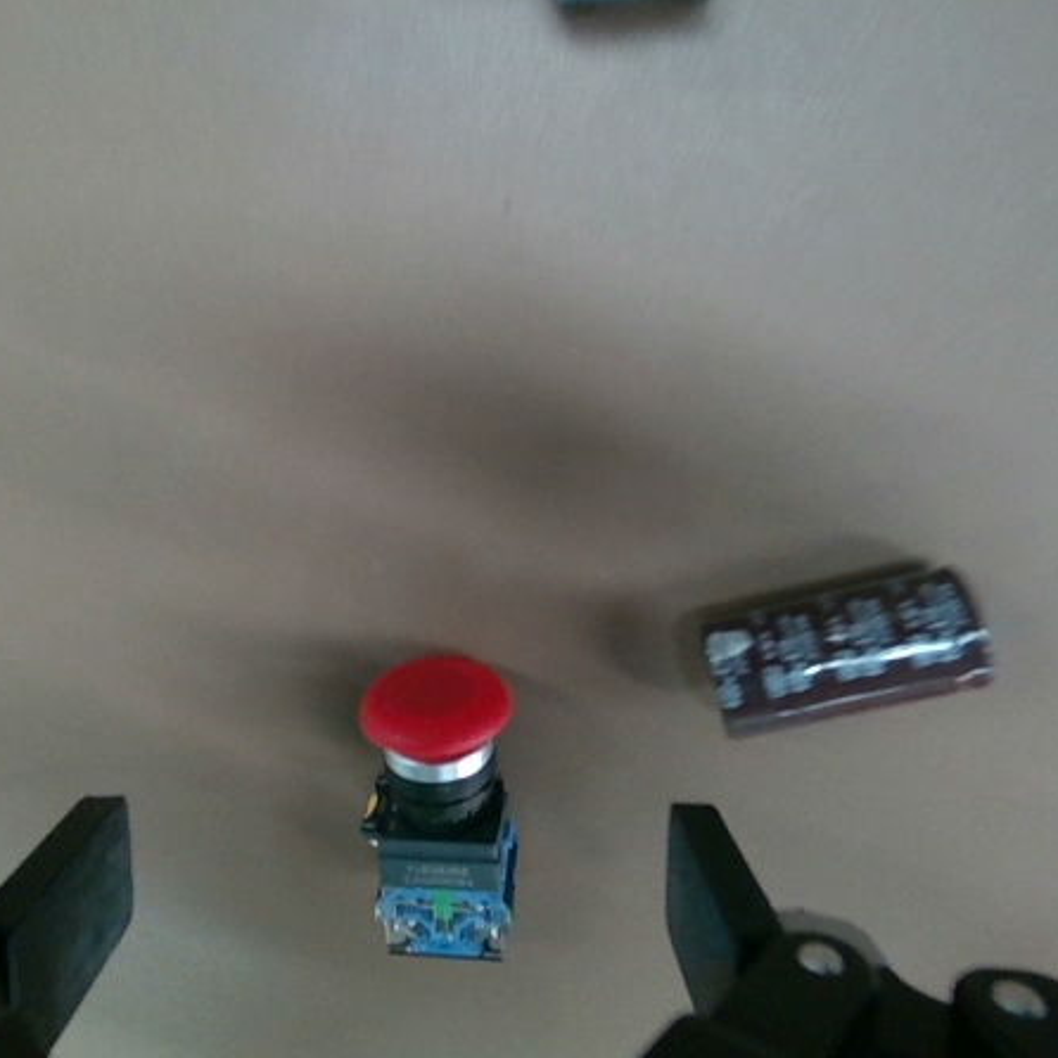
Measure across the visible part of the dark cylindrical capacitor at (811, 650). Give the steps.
Actual size ≈ 6.2 cm
Edges: (707, 673), (981, 615)
Size in the image = √((981 − 707)² + (673 − 615)²) = 280 px
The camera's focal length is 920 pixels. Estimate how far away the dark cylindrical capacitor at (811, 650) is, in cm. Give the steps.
Depth = focal length × actual size / size in the image = 920 × 6.2 / 280 = 20.4 cm
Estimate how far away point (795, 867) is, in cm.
26.0
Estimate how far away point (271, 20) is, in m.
0.207
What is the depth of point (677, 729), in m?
0.251
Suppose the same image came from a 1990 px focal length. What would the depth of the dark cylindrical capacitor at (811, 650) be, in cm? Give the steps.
Depth = focal length × actual size / size in the image = 1990 × 6.2 / 280 = 44.1 cm
